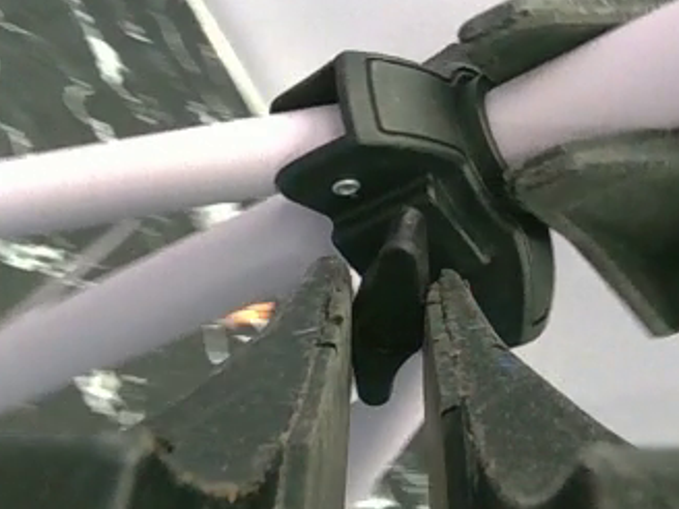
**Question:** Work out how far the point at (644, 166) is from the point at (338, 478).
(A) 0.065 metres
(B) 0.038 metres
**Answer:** (A)

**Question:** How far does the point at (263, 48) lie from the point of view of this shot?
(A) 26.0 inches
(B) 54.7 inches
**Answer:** (A)

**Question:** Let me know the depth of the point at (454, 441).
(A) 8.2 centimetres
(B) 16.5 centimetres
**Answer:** (A)

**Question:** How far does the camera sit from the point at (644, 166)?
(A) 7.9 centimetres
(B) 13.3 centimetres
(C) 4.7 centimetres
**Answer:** (B)

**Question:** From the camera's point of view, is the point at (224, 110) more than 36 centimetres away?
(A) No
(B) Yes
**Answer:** (B)

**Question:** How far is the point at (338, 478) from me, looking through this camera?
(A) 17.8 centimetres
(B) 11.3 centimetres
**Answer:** (B)

